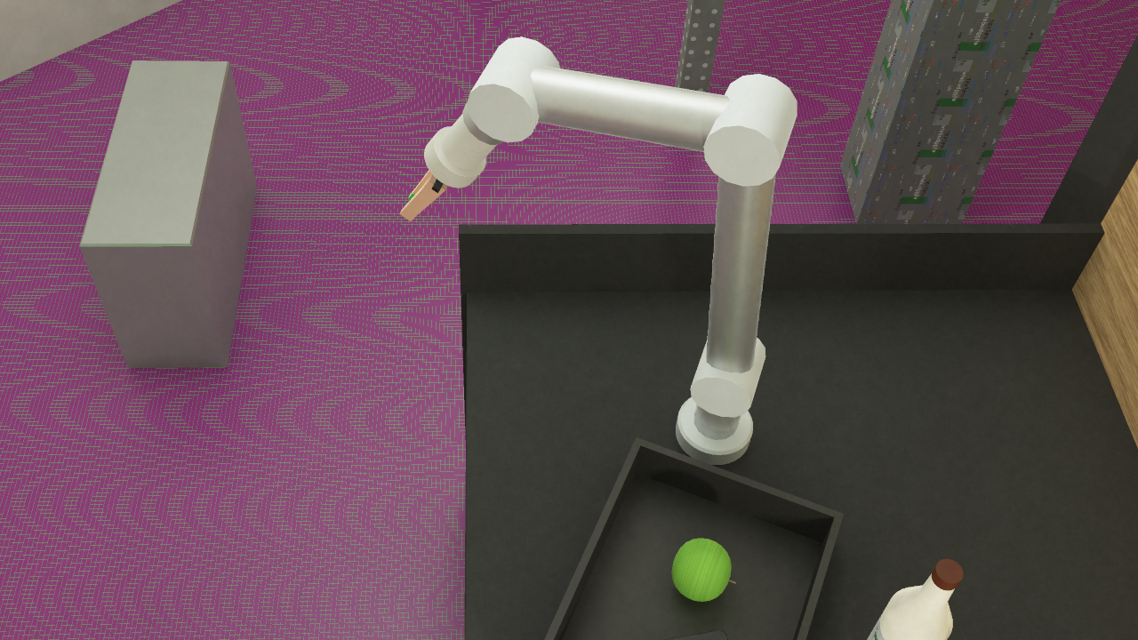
Input: Which is nearest the camera out of the spot at pixel column 24, row 159 and the spot at pixel column 746, row 28?
Output: spot at pixel column 24, row 159
Input: Which is nearest the camera out of the spot at pixel column 722, row 566 and the spot at pixel column 398, row 300?
Output: spot at pixel column 722, row 566
Input: Which is nearest the camera out of the spot at pixel column 970, row 365 and the spot at pixel column 688, row 102?
Output: spot at pixel column 688, row 102
Input: Could you estimate how far the spot at pixel column 748, row 251 is from the camera, in metres? Round it. Leave out the unit.
Output: 1.4
